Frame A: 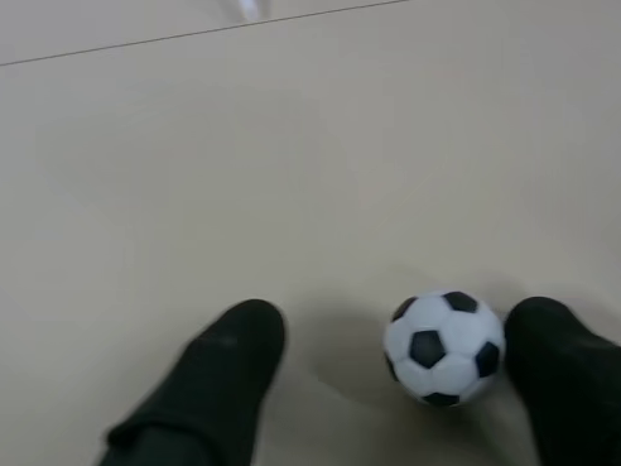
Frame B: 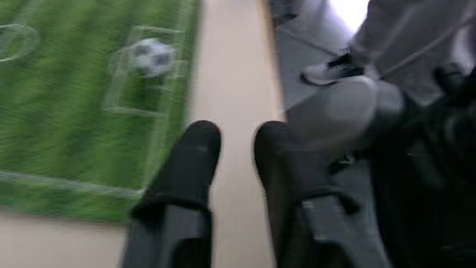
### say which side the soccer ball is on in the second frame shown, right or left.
left

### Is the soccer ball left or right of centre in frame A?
right

